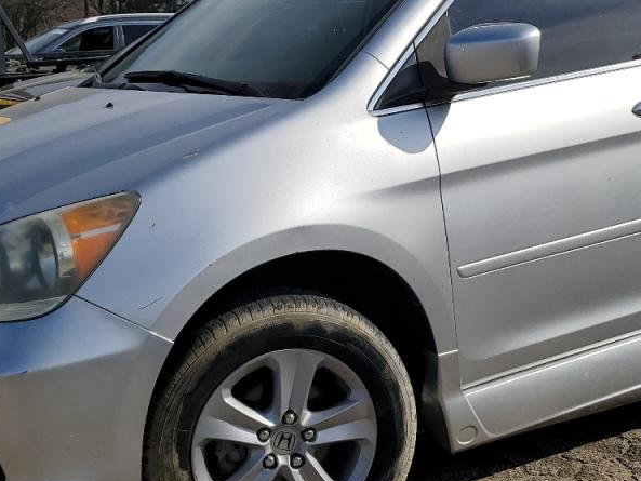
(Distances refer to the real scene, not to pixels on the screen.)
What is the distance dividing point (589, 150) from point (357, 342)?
3.14 ft

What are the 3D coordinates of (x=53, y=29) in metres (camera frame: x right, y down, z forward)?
(-3.62, -2.87, 15.35)

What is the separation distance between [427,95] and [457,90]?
9cm

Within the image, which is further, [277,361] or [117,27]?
[117,27]

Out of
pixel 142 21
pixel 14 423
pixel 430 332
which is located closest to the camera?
pixel 14 423

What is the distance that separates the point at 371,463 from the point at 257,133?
932 millimetres

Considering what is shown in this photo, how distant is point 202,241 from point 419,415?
3.03ft

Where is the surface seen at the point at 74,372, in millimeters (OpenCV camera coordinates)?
(-559, 300, 2585)

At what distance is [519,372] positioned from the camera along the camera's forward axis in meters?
3.22

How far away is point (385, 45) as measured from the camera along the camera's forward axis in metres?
3.10

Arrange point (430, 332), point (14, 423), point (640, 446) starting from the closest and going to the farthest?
point (14, 423), point (430, 332), point (640, 446)

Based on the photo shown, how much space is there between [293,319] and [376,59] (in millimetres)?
775

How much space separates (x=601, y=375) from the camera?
11.0ft

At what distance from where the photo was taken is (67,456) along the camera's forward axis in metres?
2.65

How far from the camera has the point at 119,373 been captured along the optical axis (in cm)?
263

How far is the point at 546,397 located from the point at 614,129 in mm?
832

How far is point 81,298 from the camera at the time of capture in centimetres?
262

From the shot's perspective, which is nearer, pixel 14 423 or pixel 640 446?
pixel 14 423

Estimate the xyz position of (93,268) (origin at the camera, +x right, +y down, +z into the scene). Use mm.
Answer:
(-528, 65, 2644)

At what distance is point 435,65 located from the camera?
312 centimetres

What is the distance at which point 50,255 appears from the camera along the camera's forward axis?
2.66 metres

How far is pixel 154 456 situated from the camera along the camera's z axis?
2.73m

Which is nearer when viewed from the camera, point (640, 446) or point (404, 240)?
point (404, 240)
